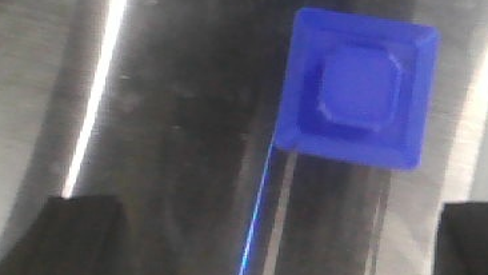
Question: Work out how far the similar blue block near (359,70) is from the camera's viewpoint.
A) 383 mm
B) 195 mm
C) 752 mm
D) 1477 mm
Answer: B

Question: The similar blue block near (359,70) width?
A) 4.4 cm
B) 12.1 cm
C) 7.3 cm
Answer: A

